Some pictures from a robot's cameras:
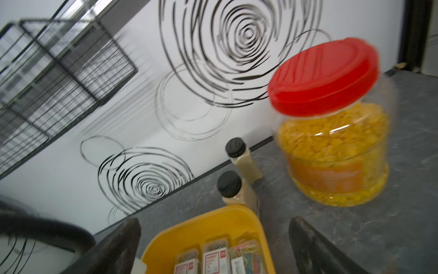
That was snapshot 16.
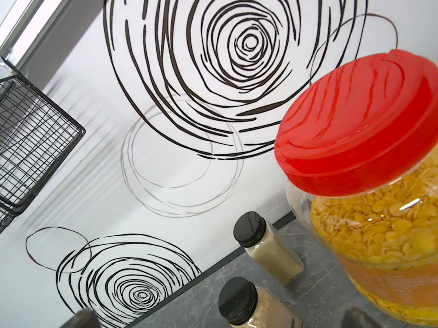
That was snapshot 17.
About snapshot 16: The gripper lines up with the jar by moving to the right.
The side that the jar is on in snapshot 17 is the right.
